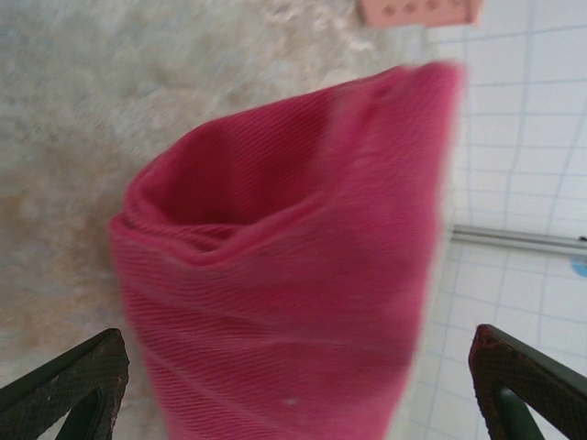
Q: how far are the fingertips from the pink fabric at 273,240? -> About 3.7 centimetres.
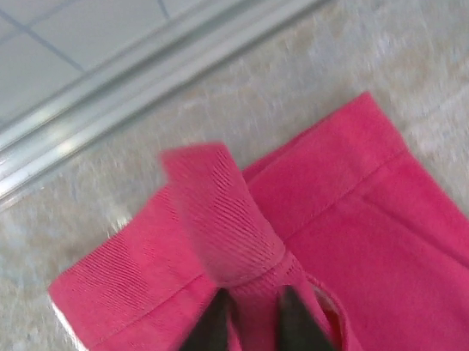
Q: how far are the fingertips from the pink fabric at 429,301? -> About 14.5 centimetres.
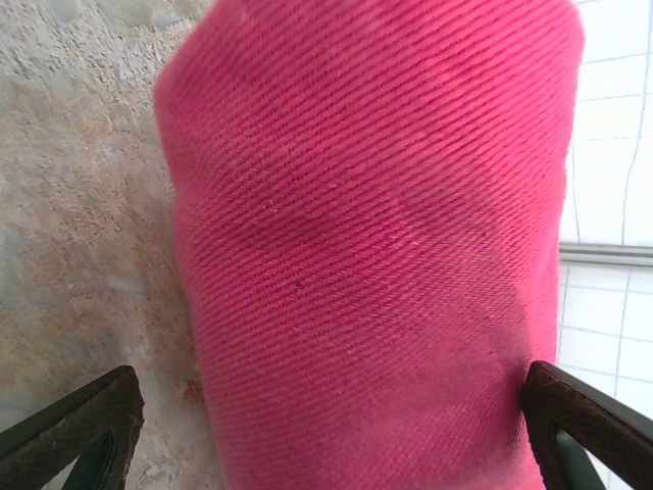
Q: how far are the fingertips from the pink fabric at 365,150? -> About 5.8 centimetres.
